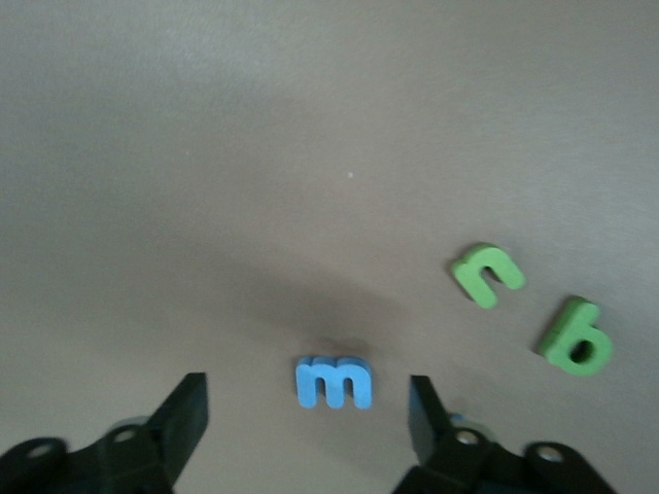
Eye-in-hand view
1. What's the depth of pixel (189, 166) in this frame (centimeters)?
18.5 cm
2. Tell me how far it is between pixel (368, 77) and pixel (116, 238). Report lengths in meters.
0.142 m
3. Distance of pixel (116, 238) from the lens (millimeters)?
197 mm
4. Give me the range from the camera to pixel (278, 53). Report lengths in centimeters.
16.9 cm
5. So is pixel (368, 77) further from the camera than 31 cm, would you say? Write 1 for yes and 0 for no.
0
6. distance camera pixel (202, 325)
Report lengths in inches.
8.0 in
